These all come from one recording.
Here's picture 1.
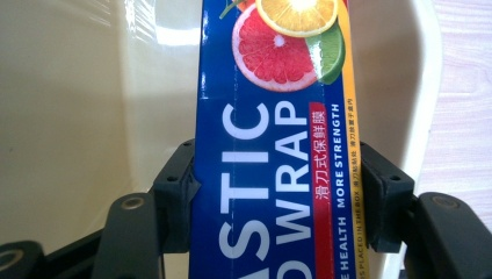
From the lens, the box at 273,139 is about 8.0 cm away.
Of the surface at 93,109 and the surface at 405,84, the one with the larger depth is the surface at 93,109.
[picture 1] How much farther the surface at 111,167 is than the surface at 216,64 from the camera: 10.8 cm.
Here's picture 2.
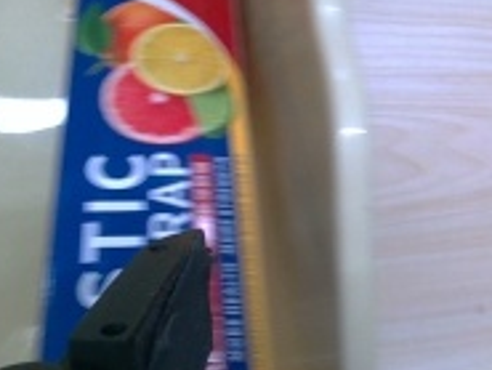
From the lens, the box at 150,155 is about 17.6 cm away.
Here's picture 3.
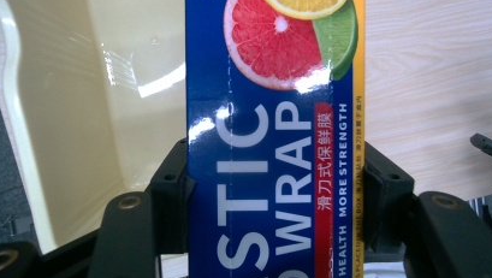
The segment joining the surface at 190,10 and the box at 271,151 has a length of 4.8 cm.
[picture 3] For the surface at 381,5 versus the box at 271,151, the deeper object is the surface at 381,5.
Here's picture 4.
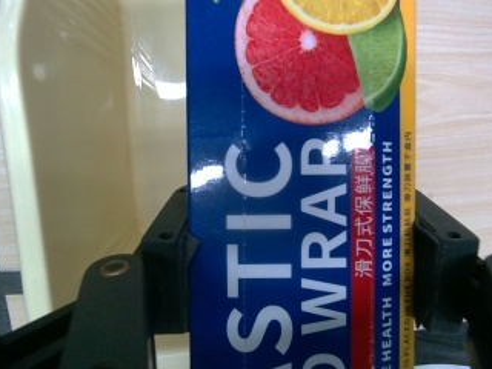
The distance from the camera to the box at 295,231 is 7.8 cm.
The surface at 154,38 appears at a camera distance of 27.4 cm.
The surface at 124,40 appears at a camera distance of 26.7 cm.
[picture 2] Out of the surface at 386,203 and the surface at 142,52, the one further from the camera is the surface at 386,203.
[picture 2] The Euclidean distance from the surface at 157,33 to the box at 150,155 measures 4.1 cm.
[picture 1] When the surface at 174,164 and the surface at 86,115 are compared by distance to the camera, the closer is the surface at 174,164.
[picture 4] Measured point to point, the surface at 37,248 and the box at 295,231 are 12.0 cm apart.
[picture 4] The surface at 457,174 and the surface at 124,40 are 33.8 cm apart.
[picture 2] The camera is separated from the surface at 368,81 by 31.2 cm.
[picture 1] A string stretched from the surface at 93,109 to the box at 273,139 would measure 13.7 cm.
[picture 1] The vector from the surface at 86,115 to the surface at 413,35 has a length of 17.3 cm.
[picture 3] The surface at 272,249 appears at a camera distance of 7.9 cm.
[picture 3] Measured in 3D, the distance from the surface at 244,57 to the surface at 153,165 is 29.4 cm.
